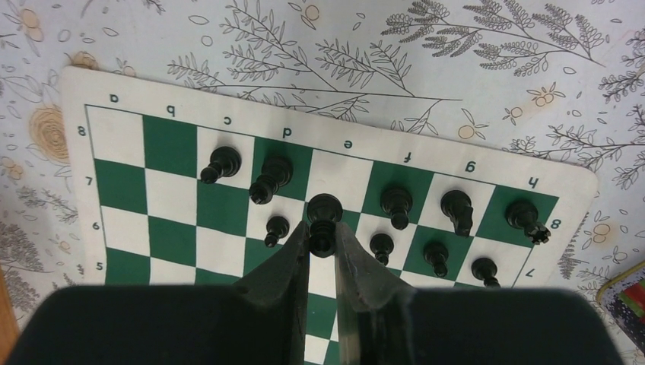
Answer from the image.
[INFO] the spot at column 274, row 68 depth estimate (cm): 18.7
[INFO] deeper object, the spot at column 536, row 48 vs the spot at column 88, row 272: spot at column 88, row 272
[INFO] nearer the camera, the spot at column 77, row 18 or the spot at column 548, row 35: spot at column 548, row 35
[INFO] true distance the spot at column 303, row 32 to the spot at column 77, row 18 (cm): 13.4
